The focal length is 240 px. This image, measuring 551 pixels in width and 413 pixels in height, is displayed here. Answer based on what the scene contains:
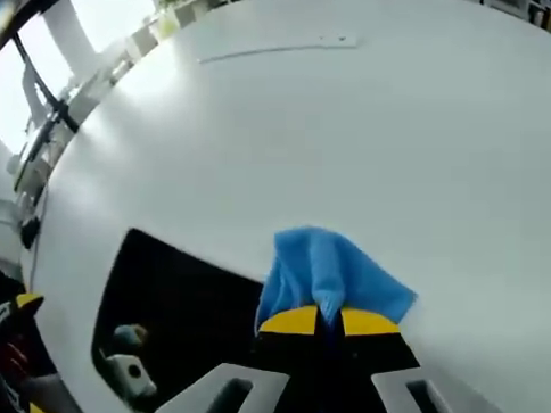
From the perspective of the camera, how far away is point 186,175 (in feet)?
0.743

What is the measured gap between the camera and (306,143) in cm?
19.9

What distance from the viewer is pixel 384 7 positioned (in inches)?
14.14

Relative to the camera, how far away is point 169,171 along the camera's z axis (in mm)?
239

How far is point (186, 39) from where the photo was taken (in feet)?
1.842

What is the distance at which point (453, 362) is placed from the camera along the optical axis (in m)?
0.089

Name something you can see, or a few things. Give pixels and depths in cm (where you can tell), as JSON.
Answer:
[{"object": "mirror", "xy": [169, 298]}, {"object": "cloth", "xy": [328, 270], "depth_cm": 11.3}]

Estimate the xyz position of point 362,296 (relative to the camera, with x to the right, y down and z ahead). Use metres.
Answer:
(0.042, 0.046, 0.109)

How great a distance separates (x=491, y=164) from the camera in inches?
5.38

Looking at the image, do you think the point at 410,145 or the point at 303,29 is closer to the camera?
the point at 410,145

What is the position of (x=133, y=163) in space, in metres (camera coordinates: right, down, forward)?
(-0.191, -0.055, 0.276)

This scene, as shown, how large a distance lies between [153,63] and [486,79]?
2.484ft

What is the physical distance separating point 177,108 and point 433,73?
34.4cm

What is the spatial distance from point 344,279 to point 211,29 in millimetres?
731

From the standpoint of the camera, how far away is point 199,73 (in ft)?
1.165

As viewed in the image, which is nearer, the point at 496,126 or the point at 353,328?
the point at 353,328

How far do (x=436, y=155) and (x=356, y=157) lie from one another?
67 mm

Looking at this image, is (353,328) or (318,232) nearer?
(353,328)
